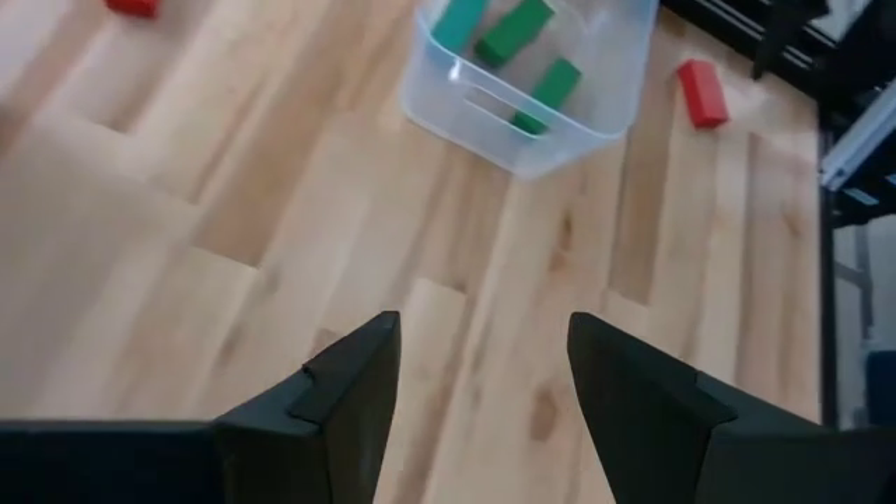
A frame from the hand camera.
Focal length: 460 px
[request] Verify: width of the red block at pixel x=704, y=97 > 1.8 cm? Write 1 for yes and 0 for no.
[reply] 1
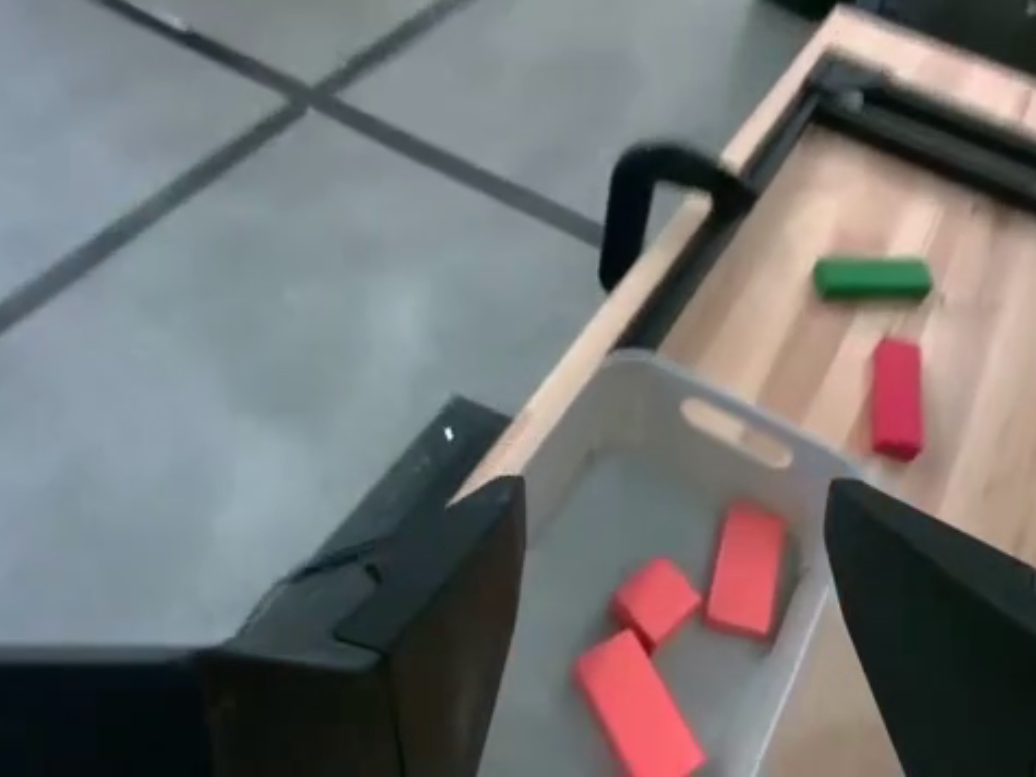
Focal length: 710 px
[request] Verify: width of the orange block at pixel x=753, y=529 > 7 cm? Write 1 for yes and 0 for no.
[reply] 0
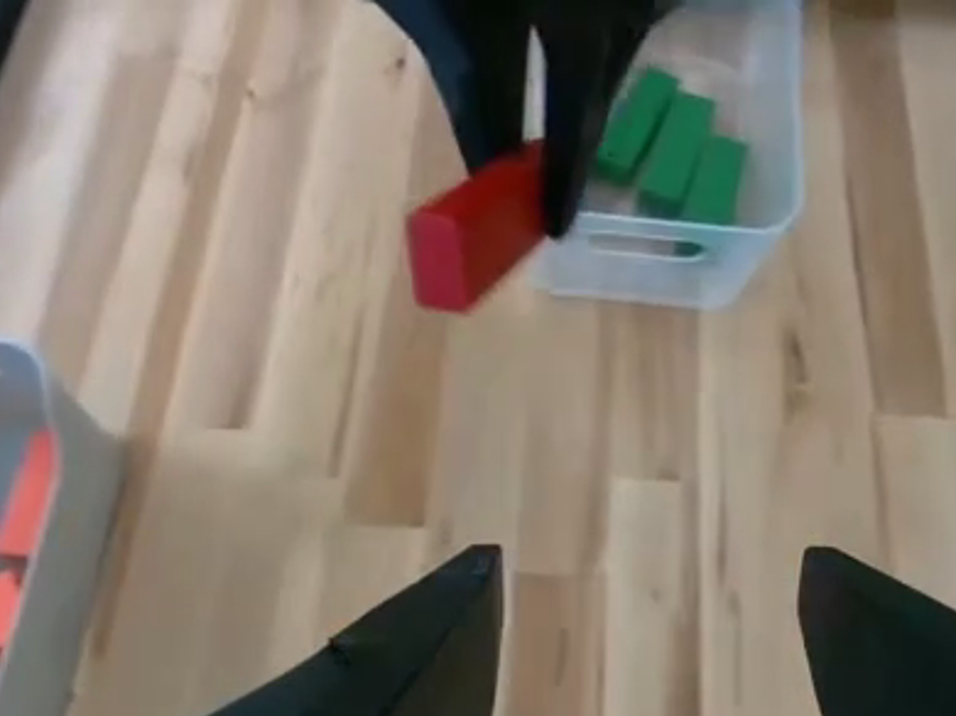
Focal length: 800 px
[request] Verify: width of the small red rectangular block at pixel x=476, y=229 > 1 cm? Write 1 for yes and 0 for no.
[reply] 1
